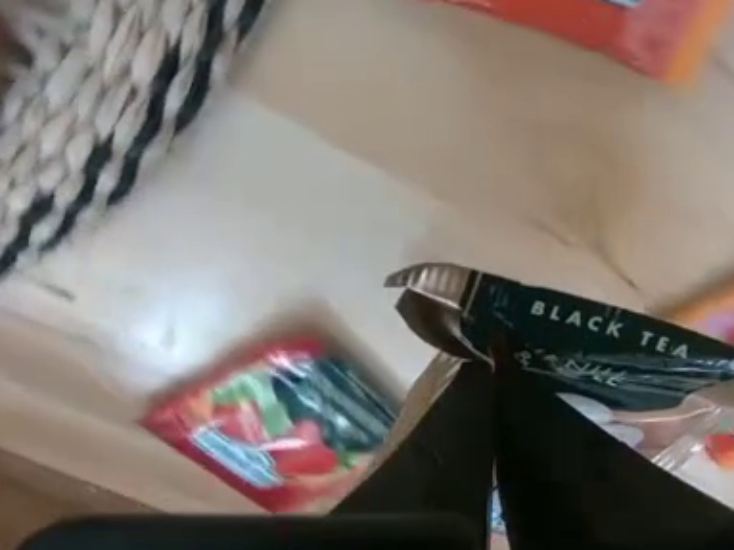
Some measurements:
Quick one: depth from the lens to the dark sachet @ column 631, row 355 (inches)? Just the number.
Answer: 4.0
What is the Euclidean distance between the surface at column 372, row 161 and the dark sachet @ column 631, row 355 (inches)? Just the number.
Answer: 2.7
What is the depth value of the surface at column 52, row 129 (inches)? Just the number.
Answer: 5.5
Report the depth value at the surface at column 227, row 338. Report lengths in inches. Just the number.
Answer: 7.1
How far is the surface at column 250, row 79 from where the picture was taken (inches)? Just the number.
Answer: 5.1
